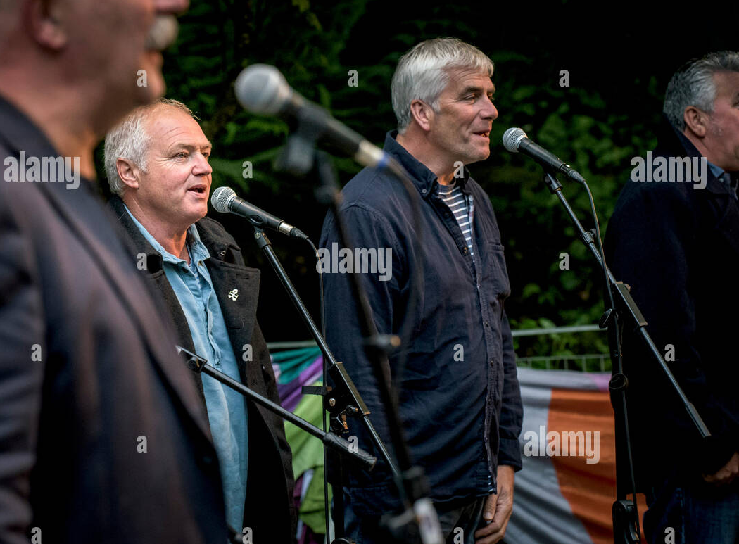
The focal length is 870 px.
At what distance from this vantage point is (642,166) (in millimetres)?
3207

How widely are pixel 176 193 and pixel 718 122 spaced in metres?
2.03

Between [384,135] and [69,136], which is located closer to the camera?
[69,136]

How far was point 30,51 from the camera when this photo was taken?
3.71ft

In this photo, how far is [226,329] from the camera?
2.88 meters

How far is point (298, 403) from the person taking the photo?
4.25 metres

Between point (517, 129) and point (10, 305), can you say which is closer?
point (10, 305)

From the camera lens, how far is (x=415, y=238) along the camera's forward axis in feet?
9.06

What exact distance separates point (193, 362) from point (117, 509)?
1357 mm

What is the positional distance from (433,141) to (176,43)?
2719 millimetres

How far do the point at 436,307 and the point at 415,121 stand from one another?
76 centimetres

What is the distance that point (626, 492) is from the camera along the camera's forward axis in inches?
115

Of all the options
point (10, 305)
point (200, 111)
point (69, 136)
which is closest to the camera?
point (10, 305)

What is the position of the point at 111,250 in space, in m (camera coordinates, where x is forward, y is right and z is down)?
(1.14, -0.34, -0.03)

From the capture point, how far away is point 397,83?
3225mm

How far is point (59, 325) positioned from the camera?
3.32ft

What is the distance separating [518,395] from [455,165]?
85 cm

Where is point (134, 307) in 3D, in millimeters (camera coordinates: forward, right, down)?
(1108, -301, 46)

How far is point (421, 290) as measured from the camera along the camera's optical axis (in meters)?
2.72

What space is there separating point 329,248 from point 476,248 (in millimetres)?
567

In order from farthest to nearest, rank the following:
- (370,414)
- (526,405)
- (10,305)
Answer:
(526,405) → (370,414) → (10,305)

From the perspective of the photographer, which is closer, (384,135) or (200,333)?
(200,333)

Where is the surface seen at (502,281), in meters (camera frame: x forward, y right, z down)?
(3.05, 0.47, 0.03)
